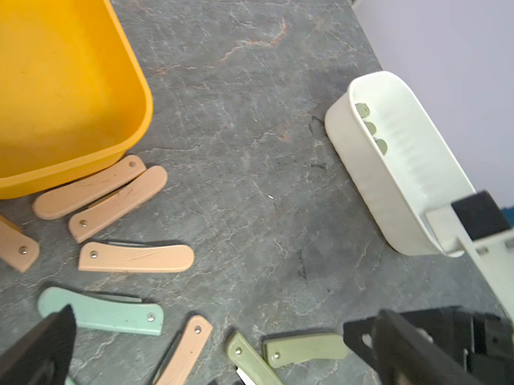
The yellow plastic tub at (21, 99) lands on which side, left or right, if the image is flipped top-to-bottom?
left
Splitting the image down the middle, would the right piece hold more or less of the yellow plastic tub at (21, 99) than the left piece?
less
